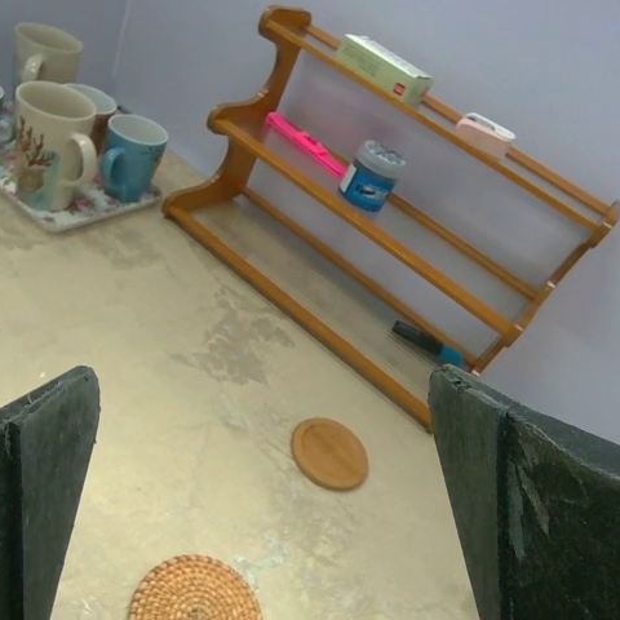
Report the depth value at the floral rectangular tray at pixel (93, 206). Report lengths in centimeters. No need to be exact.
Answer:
78 cm
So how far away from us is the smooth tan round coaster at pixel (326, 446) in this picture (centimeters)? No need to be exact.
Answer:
61 cm
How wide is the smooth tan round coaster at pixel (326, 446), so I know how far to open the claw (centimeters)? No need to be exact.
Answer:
9 cm
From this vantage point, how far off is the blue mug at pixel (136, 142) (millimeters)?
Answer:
739 mm
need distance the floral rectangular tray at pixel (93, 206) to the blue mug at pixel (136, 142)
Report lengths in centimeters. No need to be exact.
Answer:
11 cm
